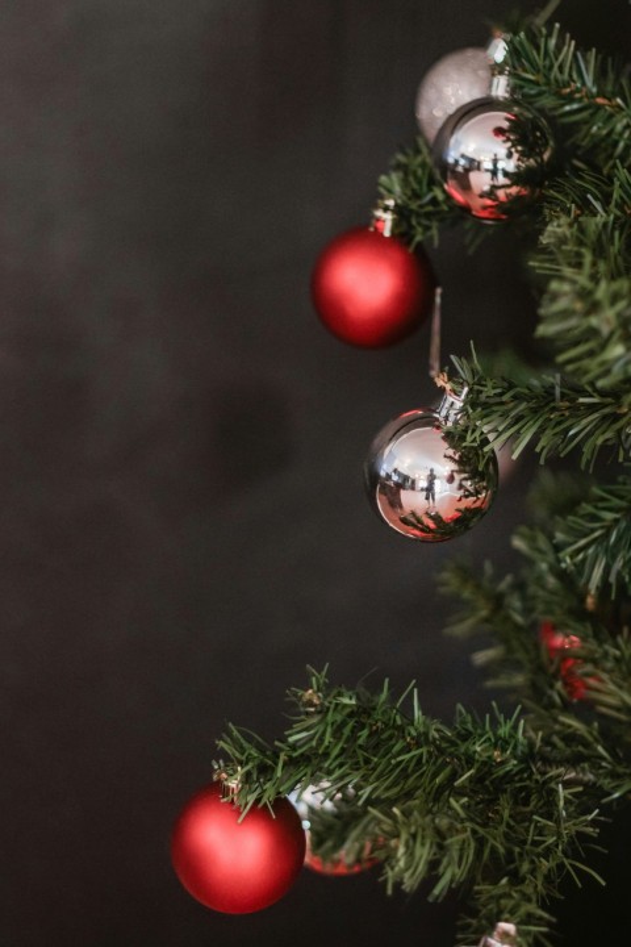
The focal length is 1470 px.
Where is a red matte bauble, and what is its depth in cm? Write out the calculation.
Pixel: (237, 852)
Edges: (171, 841), (303, 862)
Size in pixels = √((303 - 171)² + (862 - 841)²) = 134 px
Real size ≈ 5.7 cm
Depth = focal length · real size / size in pixels = 1470 · 5.7 / 134 = 62.5 cm
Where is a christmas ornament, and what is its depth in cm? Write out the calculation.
Pixel: (429, 476)
Edges: (385, 425), (469, 528)
Size in pixels = √((469 - 385)² + (528 - 425)²) = 133 px
Real size ≈ 5.7 cm
Depth = focal length · real size / size in pixels = 1470 · 5.7 / 133 = 63.0 cm
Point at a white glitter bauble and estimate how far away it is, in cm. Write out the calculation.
Pixel: (451, 87)
Edges: (418, 125), (484, 49)
Size in pixels = √((484 - 418)² + (125 - 49)²) = 101 px
Real size ≈ 5.0 cm
Depth = focal length · real size / size in pixels = 1470 · 5.0 / 101 = 72.8 cm
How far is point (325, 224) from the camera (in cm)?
86.9
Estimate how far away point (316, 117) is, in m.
0.846
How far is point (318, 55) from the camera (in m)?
0.835
